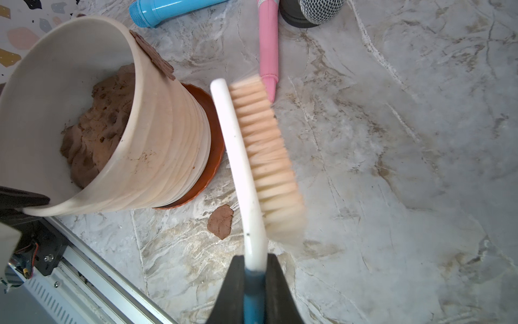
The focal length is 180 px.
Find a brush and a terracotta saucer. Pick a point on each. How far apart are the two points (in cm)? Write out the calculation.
Brush: pixel (267, 191), depth ≈ 9.0 cm
Terracotta saucer: pixel (214, 163), depth ≈ 29.1 cm
Offset in the image plane ≈ 7.1 cm
Depth offset = 29.1 - 9.0 = 20.1 cm
Total distance = √(offset in the image plane² + depth offset²) = √(7.1² + 20.1²) = 21.3 cm
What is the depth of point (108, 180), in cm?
15.7
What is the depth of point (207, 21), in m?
0.386
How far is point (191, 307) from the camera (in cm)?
28.6
